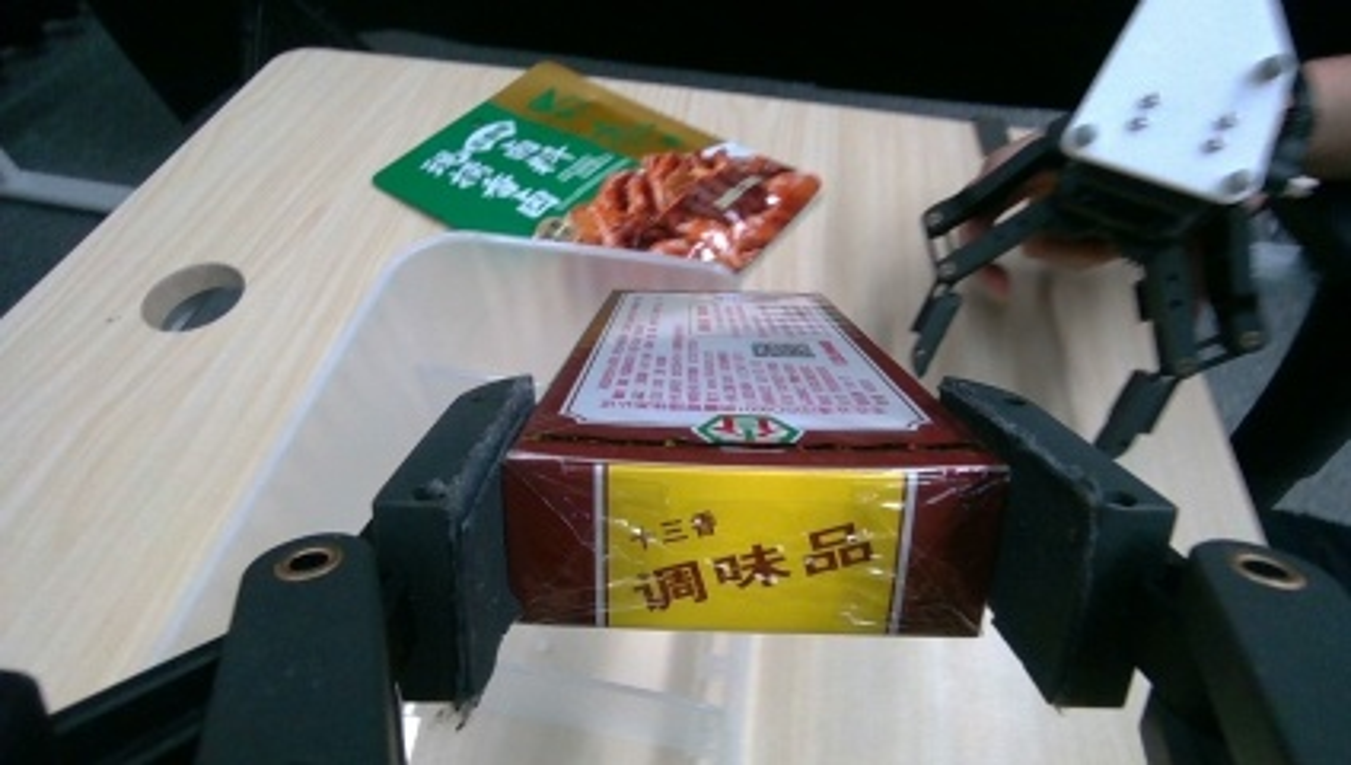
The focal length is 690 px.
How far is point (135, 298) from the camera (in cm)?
35.5
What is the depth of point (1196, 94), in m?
0.21
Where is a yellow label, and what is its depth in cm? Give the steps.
Pixel: (747, 549)
Edges: (607, 547), (903, 552)
Size in the image = sqrt((903 - 607)^2 + (552 - 547)^2) = 296 px
Actual size: about 3.5 cm
Depth = focal length * actual size / size in the image = 690 * 3.5 / 296 = 8.2 cm
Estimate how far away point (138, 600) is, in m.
0.26
